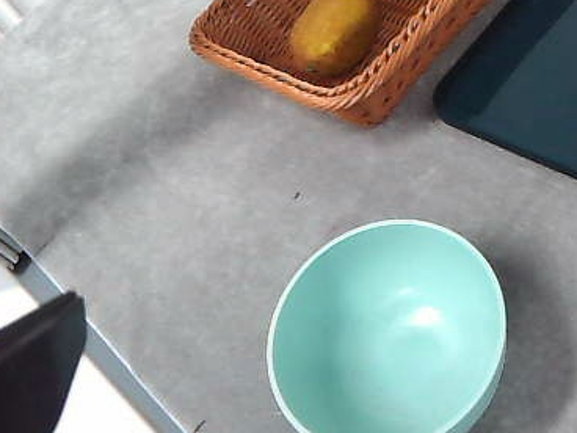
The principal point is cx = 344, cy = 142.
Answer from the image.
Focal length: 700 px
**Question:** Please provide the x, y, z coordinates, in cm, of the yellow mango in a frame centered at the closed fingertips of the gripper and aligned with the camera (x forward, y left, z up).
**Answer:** (38.1, 1.0, 11.1)

